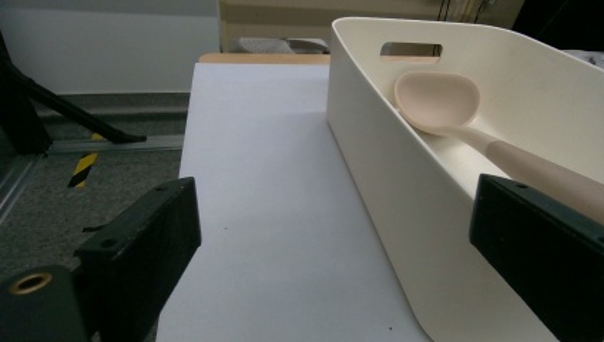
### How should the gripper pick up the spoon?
Grasp it gently by the handle.

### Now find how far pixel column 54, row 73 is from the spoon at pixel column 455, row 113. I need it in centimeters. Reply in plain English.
Roughly 154.0 cm.

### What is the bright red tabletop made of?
The tabletop surface is white, not red; I can't tell its material.

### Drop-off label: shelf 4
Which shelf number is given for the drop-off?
Shelf 4.

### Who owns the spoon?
The photo doesn't show who owns it, so I can't tell.

